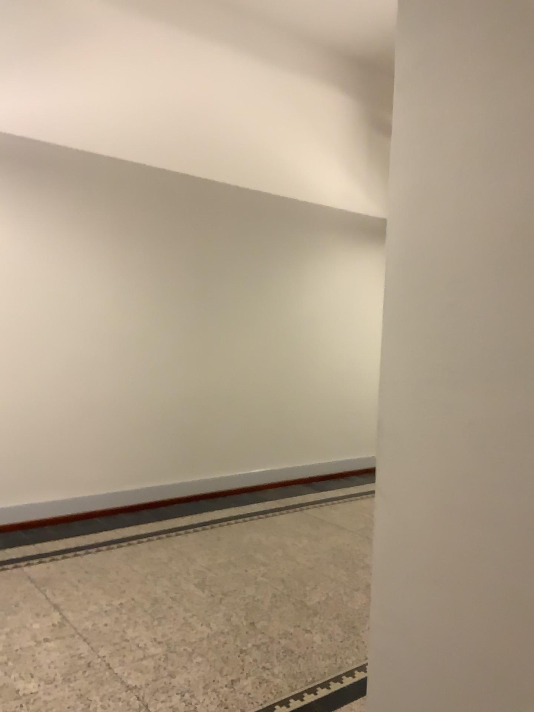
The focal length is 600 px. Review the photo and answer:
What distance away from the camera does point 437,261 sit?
1.77 meters

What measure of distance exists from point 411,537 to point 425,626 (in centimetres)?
25

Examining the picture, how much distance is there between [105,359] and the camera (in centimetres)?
498

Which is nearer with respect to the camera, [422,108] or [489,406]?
[489,406]

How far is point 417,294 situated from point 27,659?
2439 millimetres

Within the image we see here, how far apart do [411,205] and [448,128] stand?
0.24 metres

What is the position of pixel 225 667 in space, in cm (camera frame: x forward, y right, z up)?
(278, -19, -149)

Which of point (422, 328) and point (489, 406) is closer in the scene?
point (489, 406)

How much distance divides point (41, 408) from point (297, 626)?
8.66ft

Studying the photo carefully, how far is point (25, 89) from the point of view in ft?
14.7

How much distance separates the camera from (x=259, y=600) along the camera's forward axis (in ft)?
11.3

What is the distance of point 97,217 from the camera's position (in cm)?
492

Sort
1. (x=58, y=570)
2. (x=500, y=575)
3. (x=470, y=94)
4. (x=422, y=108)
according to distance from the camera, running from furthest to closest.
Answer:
(x=58, y=570)
(x=422, y=108)
(x=470, y=94)
(x=500, y=575)

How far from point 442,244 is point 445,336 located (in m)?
0.27

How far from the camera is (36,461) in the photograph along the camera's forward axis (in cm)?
468

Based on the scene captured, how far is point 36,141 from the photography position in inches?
180

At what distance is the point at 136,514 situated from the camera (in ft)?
16.2

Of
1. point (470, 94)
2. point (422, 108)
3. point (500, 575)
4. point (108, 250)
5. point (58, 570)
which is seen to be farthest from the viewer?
point (108, 250)

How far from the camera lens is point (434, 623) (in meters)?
1.74

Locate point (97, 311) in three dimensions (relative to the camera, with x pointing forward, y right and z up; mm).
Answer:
(4922, -1387, 302)

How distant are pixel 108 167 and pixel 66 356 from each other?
1608mm

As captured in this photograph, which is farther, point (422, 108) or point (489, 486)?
point (422, 108)

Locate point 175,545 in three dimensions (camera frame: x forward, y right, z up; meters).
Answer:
(4.28, -0.65, -1.41)
